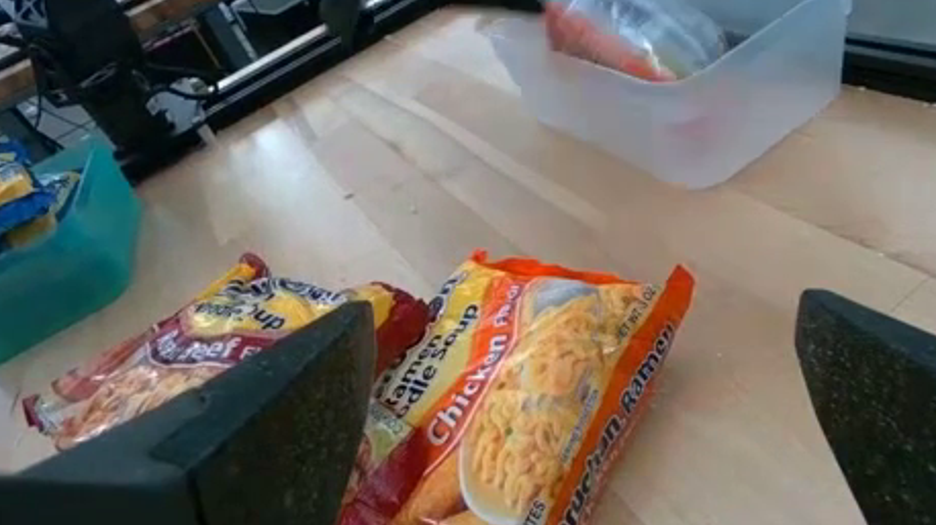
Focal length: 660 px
<question>I need the approach-axis distance from the fingertips to the red-and-yellow Maruchan packet at (x=518, y=389). A rough figure will do. Don't use digits.</question>
<answer>eighty-seven millimetres</answer>
<question>Could you work out how far sideways the hand needs to shift to line up with the red-and-yellow Maruchan packet at (x=518, y=389)? A rough figure will do. Don't use digits.</question>
<answer>ten millimetres left</answer>
<question>What's the image-vertical offset of the red-and-yellow Maruchan packet at (x=518, y=389) from the gripper's line in the wrist camera? A rough figure will do. Don't use digits.</question>
<answer>seventy-two millimetres down</answer>
